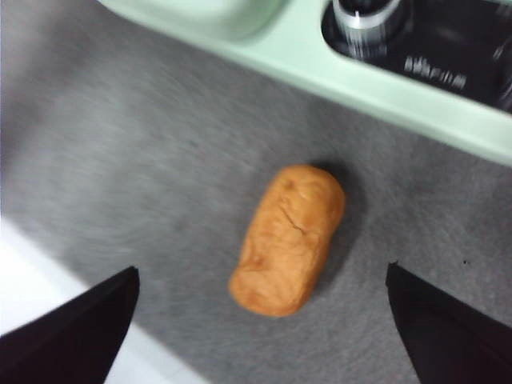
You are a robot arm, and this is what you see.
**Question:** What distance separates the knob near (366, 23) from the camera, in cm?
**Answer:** 17.3 cm

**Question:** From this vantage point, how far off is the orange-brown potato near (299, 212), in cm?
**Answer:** 19.9 cm

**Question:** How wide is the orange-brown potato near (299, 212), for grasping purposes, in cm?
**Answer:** 4.6 cm

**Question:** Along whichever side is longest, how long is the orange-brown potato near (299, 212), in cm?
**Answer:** 8.9 cm

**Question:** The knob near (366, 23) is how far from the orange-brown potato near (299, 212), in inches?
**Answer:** 3.9 in

